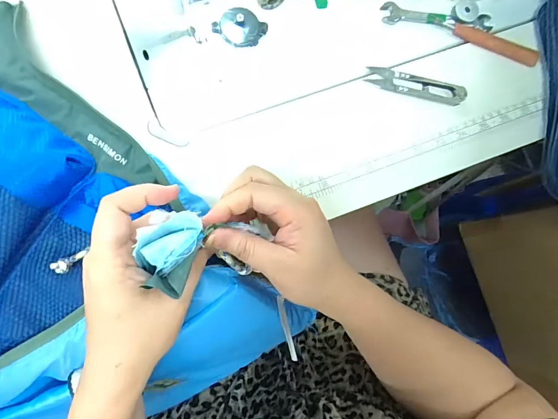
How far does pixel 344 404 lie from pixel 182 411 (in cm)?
19.4

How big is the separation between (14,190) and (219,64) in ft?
0.673

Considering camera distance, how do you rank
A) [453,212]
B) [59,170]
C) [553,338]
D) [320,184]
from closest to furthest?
[59,170] → [320,184] → [553,338] → [453,212]

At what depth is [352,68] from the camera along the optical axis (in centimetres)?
34.7

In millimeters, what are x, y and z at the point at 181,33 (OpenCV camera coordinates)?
(-94, -169, 323)

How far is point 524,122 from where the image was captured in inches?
14.42

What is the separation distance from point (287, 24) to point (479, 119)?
219mm

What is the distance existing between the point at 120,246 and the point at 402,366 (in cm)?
25.6

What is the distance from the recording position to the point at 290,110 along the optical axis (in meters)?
0.334

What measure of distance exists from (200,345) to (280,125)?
0.711ft

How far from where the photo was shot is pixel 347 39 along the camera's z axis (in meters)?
0.350

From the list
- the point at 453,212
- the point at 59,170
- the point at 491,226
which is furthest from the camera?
the point at 453,212

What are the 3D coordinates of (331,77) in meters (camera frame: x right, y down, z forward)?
(0.053, -0.133, 0.343)

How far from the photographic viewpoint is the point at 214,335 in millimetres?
294

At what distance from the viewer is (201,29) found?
32.4cm

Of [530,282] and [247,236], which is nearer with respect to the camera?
[247,236]

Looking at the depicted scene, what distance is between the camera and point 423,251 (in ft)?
2.671

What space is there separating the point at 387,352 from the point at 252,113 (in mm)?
251

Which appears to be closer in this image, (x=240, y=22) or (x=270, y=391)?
(x=240, y=22)

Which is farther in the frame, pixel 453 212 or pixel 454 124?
pixel 453 212

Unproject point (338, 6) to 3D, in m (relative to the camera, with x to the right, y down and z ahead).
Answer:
(0.061, -0.209, 0.352)

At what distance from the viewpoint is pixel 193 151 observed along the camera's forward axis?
1.013ft

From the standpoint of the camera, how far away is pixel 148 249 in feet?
0.675
